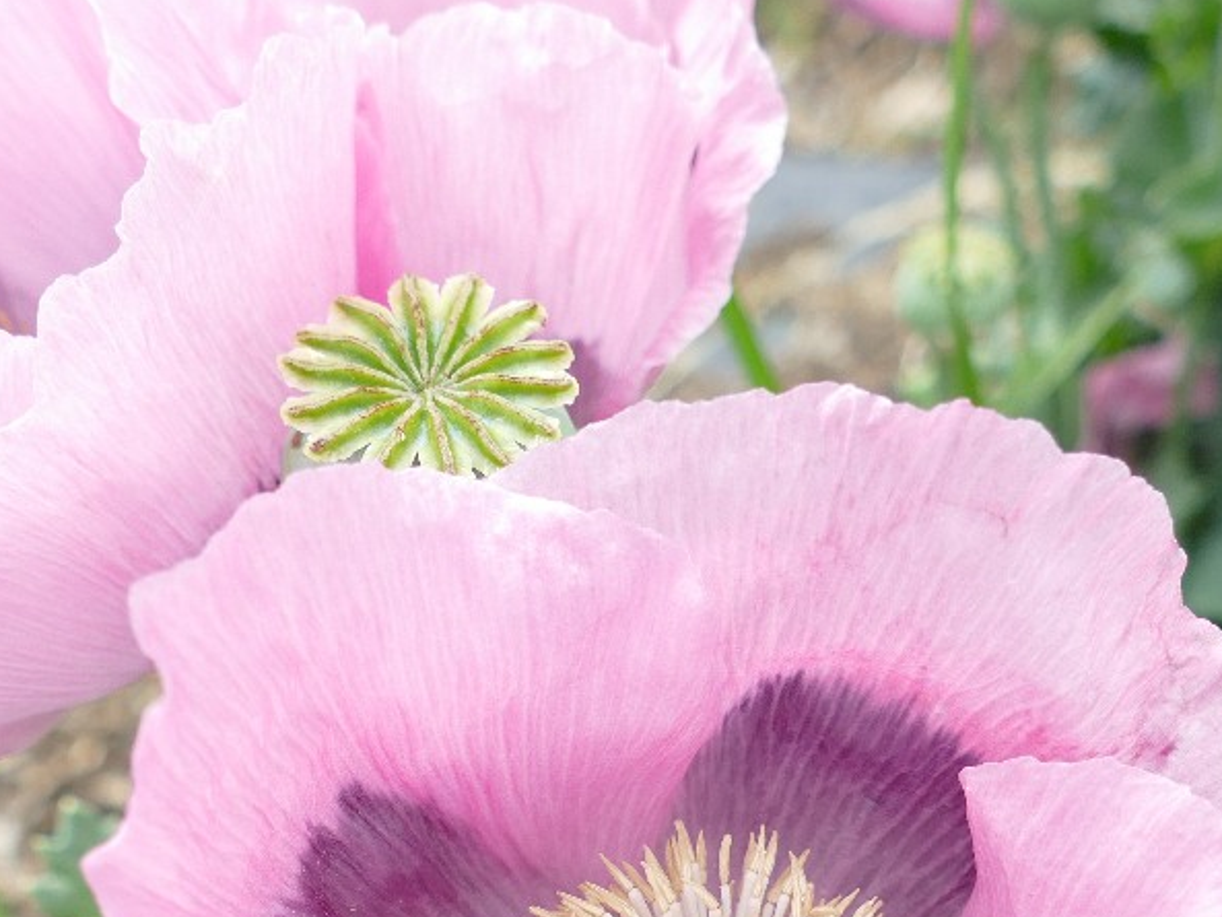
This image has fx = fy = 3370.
the yellow-green stigma disc seen at (429,380) actual length (millimetres) ... 22
the yellow-green stigma disc seen at (429,380) camera range (millimetres) ... 265
